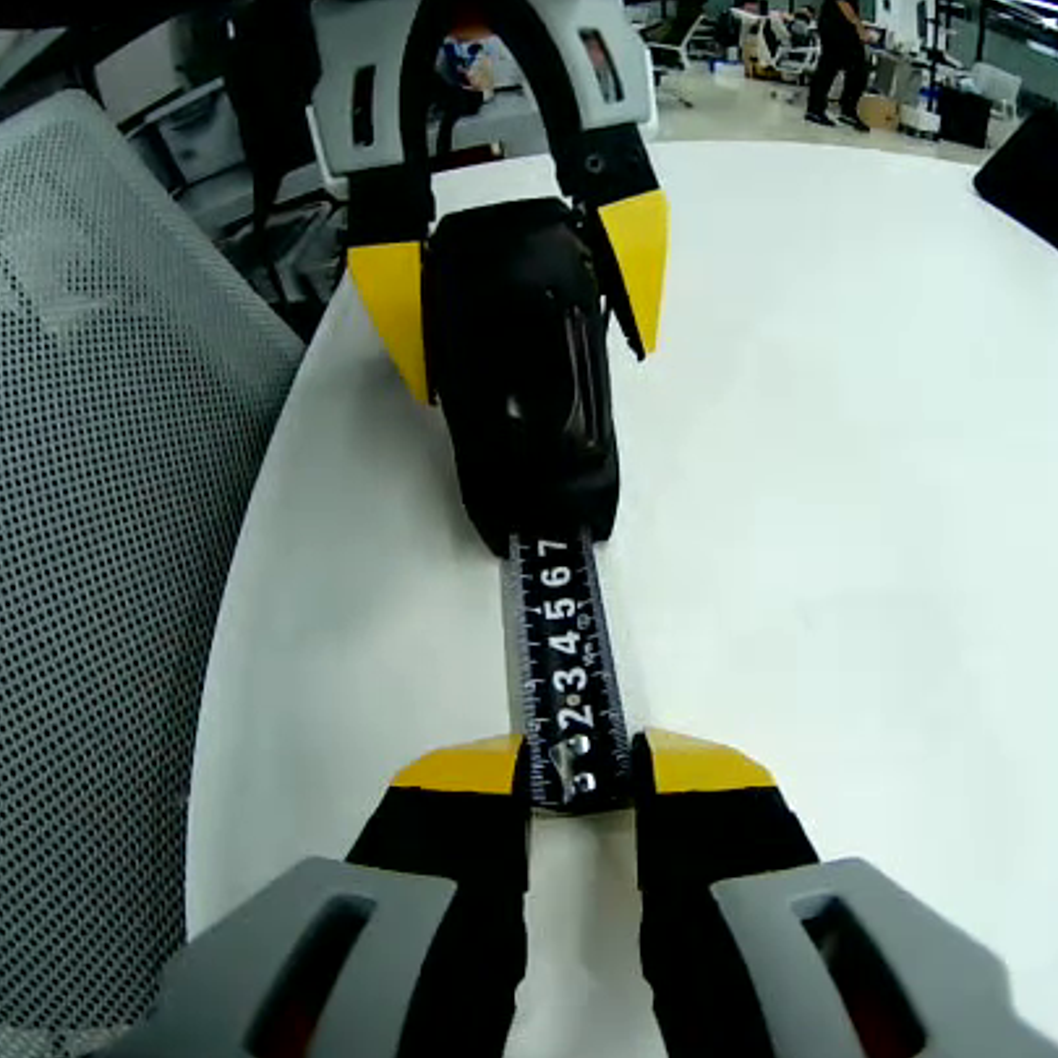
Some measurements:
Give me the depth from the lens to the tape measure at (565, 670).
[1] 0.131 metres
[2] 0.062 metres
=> [1]
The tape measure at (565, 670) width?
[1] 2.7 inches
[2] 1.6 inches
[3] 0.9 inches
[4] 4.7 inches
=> [3]
